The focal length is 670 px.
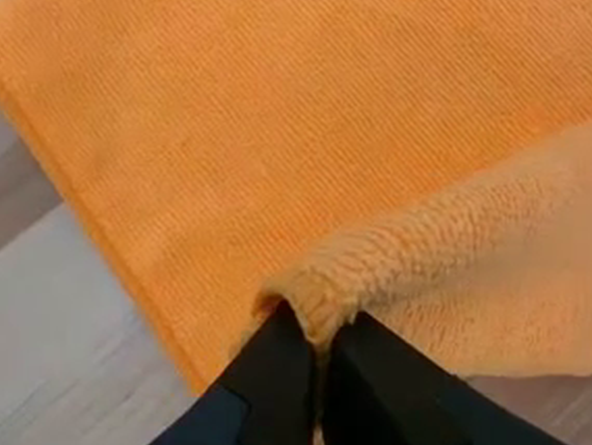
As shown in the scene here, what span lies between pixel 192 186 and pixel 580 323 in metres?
0.122

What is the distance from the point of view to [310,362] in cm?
8.1

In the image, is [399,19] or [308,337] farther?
[399,19]

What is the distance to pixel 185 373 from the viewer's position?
212 millimetres

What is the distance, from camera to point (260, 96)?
22.1cm

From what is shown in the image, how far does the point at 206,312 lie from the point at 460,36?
12.3 cm

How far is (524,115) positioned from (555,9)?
3.9cm

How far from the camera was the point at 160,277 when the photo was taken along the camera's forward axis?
8.37 inches

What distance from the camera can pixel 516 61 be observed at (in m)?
0.225

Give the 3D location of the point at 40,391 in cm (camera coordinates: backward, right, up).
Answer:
(-21.0, -8.2, -5.4)

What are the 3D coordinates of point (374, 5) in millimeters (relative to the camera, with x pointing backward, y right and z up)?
(-228, 26, 73)

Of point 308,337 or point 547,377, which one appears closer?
point 308,337

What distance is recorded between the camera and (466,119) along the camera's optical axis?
0.221m

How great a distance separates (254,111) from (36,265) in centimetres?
8.9

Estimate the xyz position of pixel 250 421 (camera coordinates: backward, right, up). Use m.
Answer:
(-0.065, -0.005, -0.019)

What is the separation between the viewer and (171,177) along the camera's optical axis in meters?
0.216

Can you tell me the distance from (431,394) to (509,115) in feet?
0.547

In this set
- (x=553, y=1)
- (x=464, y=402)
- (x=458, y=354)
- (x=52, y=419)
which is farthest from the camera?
(x=553, y=1)

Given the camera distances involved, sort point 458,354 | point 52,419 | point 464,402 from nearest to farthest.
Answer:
point 464,402, point 458,354, point 52,419

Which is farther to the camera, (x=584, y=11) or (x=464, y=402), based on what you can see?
(x=584, y=11)

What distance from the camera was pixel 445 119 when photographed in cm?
22.1

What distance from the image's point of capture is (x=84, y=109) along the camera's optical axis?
21.8 cm
